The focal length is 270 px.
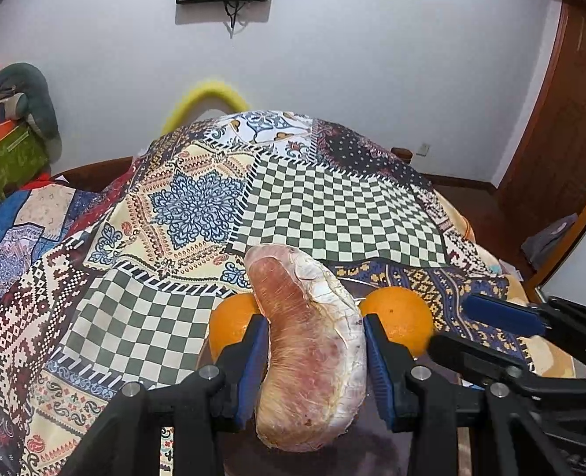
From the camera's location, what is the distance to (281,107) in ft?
4.000

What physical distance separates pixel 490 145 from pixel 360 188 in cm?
187.7

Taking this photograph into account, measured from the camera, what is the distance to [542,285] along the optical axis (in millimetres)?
891

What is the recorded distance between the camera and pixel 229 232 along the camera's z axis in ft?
0.995

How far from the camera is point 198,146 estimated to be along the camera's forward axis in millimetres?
379

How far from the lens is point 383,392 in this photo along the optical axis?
0.071 m

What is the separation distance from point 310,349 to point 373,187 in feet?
1.134

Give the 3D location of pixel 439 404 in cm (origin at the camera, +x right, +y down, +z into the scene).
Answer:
(3.9, 4.5, 5.5)

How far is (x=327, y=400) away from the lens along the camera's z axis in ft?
0.290

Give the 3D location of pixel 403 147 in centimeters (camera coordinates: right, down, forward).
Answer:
(65.9, -56.1, 148.7)

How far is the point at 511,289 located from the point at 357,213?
0.233m

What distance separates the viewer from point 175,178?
0.342 meters

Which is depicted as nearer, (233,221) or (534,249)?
(233,221)

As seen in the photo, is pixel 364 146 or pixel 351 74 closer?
pixel 364 146

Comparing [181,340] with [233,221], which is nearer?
[181,340]

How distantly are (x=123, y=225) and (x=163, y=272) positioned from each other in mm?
92

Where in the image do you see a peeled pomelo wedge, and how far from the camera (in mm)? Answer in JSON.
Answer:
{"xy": [312, 348], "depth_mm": 102}

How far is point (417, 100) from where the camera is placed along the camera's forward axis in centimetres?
127.0
